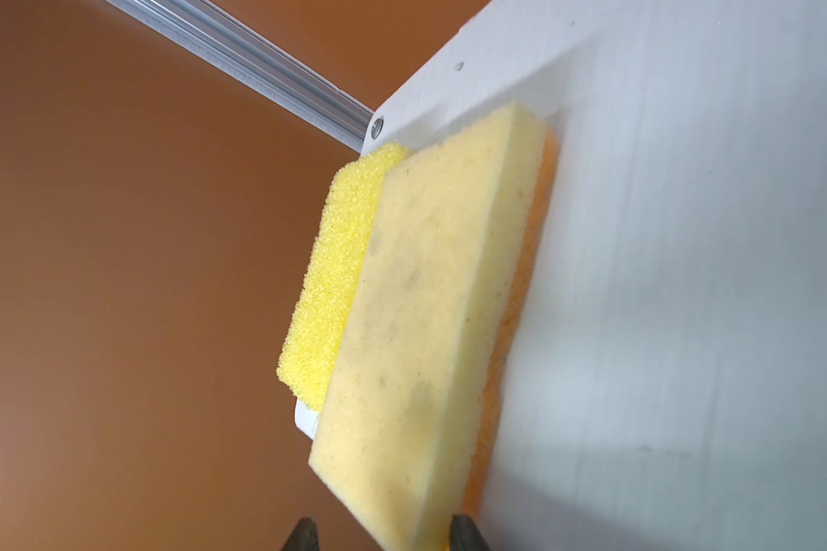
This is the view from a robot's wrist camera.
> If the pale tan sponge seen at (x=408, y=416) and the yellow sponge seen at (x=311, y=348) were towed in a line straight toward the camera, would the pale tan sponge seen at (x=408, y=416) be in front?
Yes.
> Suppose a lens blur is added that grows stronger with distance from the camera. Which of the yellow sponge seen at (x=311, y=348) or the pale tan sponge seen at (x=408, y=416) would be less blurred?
The pale tan sponge.
